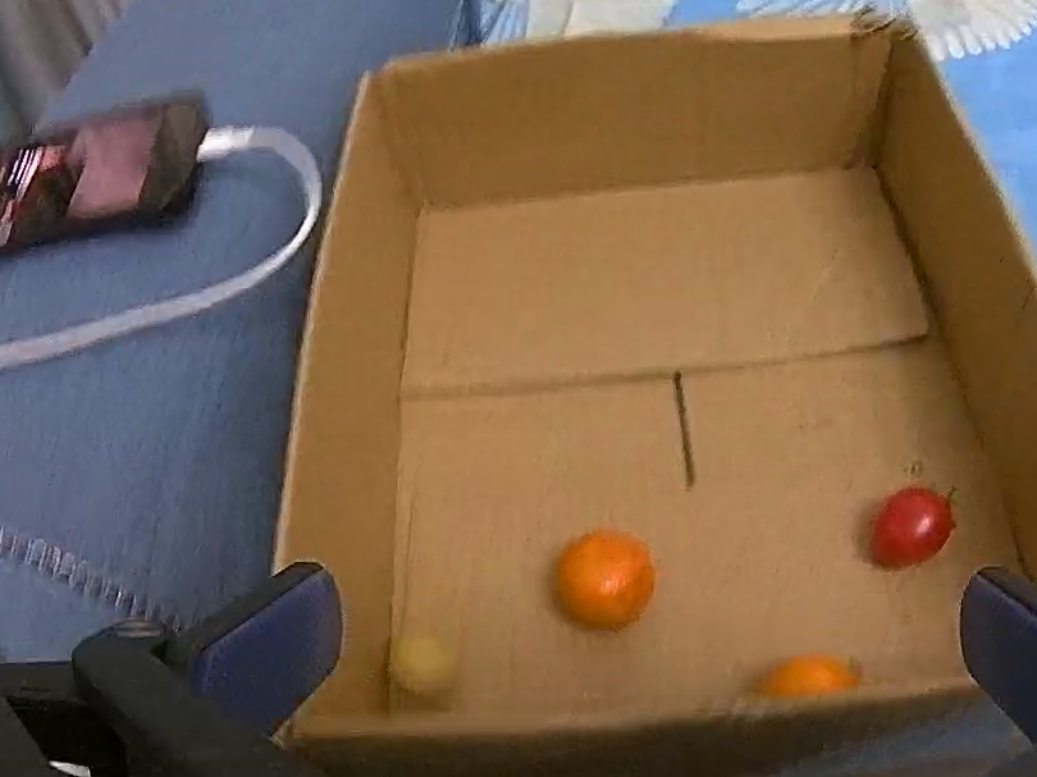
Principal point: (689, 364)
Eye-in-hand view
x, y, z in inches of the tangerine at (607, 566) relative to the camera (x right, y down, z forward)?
(-0.8, 3.3, 14.1)
